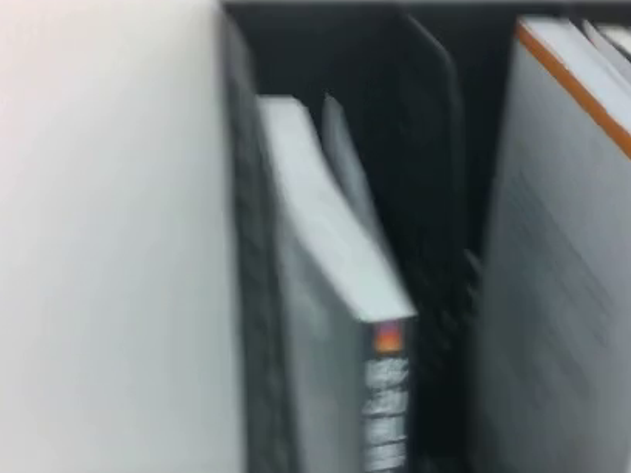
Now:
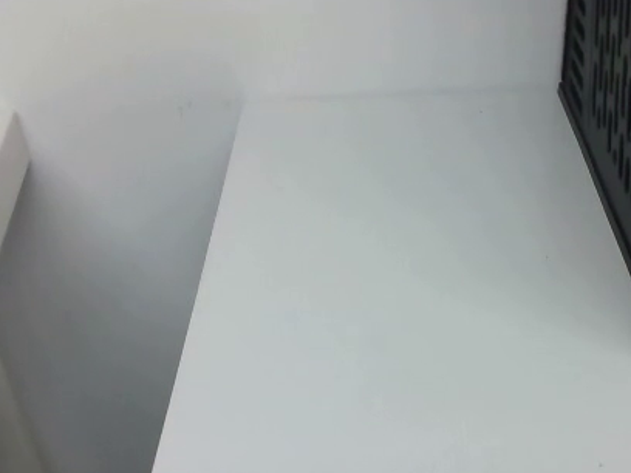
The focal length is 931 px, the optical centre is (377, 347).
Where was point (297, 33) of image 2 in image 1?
out of view
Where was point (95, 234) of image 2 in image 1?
out of view
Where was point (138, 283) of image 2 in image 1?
out of view
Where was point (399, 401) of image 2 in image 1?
out of view
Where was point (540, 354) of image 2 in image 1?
out of view
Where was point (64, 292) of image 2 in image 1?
out of view
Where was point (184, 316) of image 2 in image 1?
out of view
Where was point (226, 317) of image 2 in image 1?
out of view
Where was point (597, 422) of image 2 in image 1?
out of view
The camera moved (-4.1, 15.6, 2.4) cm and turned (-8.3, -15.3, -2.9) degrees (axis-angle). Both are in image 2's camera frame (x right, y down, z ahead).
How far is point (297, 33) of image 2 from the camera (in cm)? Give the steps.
Same point in image 1: out of view, so can't triangulate
Depth: about 58.4 cm
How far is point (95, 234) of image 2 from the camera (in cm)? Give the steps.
Same point in image 1: out of view, so can't triangulate
Depth: about 67.1 cm
